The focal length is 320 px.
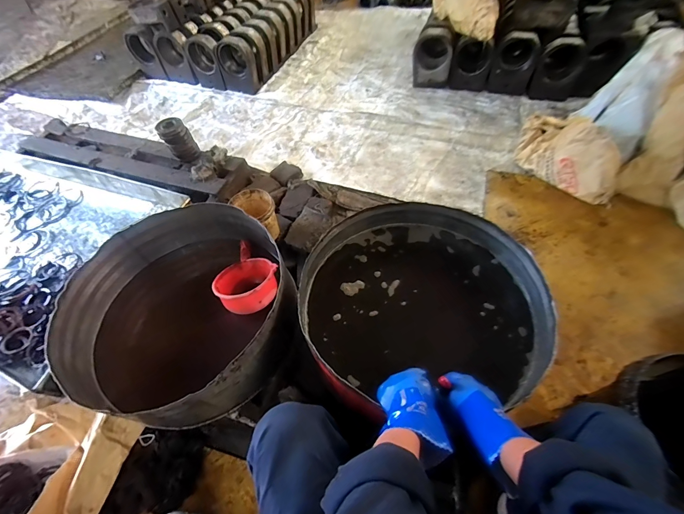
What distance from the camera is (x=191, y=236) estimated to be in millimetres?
1019

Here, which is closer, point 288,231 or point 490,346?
point 490,346

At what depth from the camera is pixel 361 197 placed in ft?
4.531

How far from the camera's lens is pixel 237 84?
1.935 metres

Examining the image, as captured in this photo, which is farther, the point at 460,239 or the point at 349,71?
the point at 349,71

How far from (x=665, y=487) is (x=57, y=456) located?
1.357 meters

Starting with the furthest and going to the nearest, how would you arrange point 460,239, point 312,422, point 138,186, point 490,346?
1. point 138,186
2. point 460,239
3. point 490,346
4. point 312,422

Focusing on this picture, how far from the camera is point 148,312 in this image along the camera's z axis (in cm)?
107.5

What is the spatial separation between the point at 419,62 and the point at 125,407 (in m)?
2.105

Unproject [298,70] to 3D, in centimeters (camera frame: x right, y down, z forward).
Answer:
(-28.1, -120.2, 206.1)

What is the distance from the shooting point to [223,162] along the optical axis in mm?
1387

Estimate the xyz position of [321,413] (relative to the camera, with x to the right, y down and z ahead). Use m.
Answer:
(-0.035, 0.267, 0.548)

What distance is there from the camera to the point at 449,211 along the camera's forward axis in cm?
86.3

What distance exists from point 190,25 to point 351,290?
196.8 cm

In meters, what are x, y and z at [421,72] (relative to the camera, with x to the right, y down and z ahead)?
(0.466, -1.079, 1.870)

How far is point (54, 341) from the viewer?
74.7 centimetres

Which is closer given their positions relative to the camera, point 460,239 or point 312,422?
point 312,422

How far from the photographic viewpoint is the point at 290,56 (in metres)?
2.178

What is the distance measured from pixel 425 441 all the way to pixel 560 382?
67.4 centimetres

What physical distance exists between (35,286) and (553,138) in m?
1.982

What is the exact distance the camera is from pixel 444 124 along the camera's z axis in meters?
1.612

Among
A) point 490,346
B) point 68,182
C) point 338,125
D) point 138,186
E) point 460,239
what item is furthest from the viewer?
point 338,125

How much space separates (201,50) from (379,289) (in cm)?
186.9
